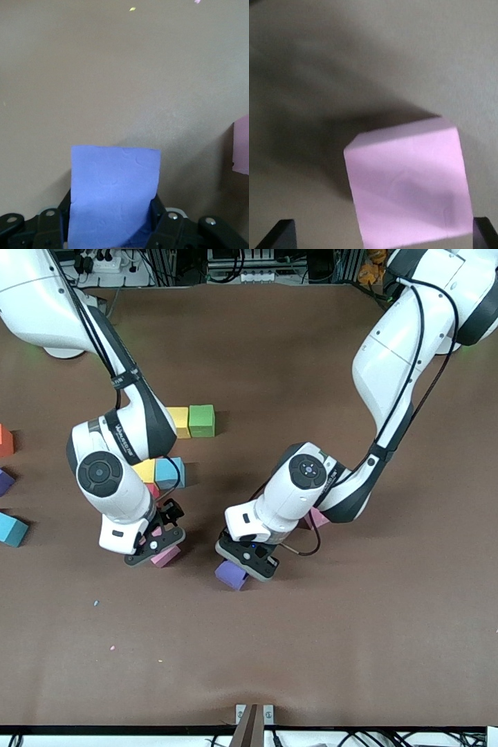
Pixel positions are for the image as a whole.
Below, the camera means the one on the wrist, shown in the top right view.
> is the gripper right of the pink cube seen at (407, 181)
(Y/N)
N
